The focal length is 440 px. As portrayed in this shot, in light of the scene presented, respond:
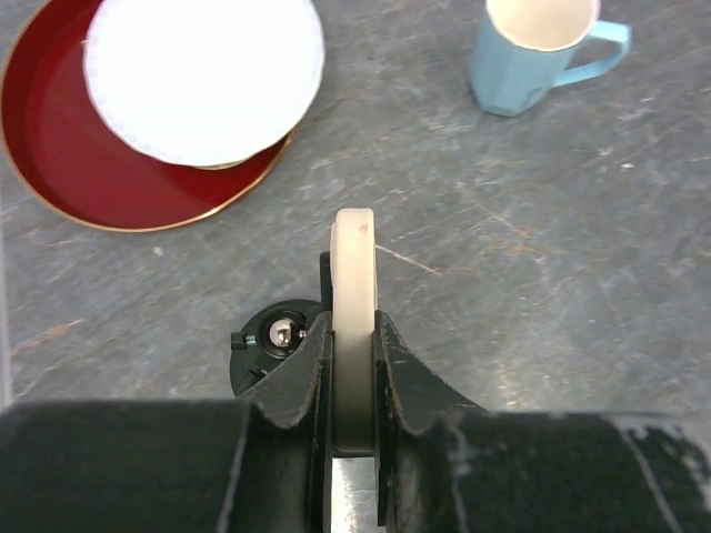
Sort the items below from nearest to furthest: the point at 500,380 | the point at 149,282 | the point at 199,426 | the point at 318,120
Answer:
the point at 199,426 < the point at 500,380 < the point at 149,282 < the point at 318,120

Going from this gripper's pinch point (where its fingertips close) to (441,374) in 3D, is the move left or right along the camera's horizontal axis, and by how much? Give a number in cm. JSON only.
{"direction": "right", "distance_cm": 7.1}

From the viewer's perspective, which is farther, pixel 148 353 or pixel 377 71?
pixel 377 71

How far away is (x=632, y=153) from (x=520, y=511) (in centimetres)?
47.6

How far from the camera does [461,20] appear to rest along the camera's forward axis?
0.451 m

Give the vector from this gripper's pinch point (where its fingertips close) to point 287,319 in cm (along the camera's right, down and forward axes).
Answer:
(-6.2, 2.5, 22.2)

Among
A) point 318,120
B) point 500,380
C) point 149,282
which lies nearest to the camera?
point 500,380

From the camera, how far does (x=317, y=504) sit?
2.91 inches

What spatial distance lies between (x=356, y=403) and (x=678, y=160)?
17.44 inches

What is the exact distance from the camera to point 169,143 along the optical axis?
37.0 centimetres

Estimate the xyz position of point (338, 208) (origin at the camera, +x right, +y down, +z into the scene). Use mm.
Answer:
(-22, -57, 411)

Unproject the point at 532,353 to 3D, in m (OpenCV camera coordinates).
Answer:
(0.149, 0.074, 0.378)

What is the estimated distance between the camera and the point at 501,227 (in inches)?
15.86

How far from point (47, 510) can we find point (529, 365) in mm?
391

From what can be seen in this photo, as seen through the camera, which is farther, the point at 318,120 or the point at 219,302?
the point at 318,120

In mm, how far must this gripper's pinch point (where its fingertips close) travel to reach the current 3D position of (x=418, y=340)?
244

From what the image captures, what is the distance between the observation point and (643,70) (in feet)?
1.419

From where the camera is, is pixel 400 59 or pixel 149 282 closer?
pixel 149 282

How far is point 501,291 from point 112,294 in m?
0.357

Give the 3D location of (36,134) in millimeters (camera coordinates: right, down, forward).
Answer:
(-327, -134, 432)

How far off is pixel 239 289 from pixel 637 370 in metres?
0.358

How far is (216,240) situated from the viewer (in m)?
0.409

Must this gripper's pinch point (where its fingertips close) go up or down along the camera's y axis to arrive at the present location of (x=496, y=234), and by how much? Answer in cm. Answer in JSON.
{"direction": "up", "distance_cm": 5.0}

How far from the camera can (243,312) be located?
1.292 feet

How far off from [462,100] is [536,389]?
0.282m

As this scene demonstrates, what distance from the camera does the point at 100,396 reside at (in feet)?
1.254

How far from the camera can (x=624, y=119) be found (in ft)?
1.385
